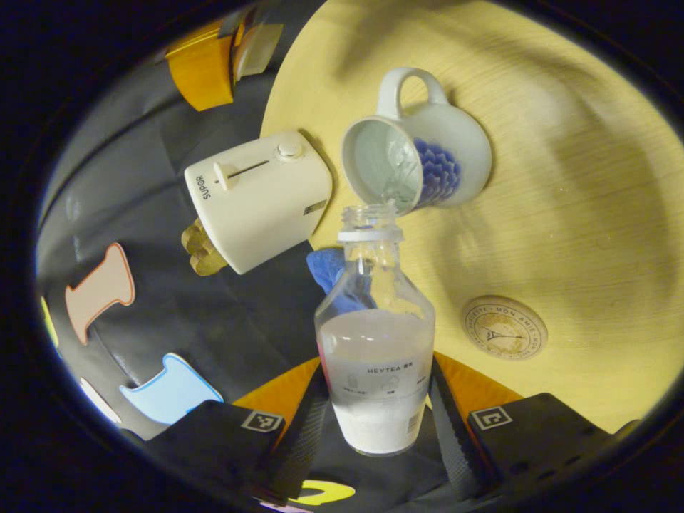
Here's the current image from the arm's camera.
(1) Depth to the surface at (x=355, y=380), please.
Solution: The camera is 8.7 cm from the surface at (x=355, y=380).
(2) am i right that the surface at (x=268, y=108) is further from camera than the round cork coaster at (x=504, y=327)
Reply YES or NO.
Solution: YES
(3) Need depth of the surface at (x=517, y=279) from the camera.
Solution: Roughly 15.0 cm.
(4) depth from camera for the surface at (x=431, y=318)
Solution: It's roughly 9.6 cm from the lens.
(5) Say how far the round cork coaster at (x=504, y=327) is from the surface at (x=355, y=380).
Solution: Estimated: 18.7 cm.
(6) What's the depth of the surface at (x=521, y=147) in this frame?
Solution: It's about 9.9 cm away.
